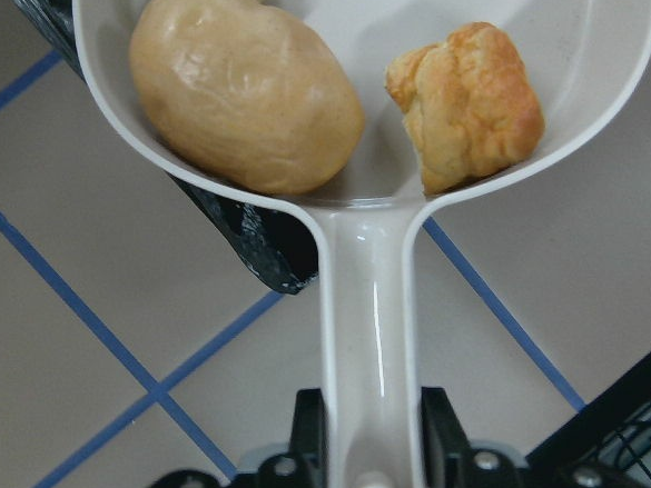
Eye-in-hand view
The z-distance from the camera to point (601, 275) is 42.9 cm.
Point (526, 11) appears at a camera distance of 21.8 cm.
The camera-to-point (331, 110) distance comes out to 20.5 cm.
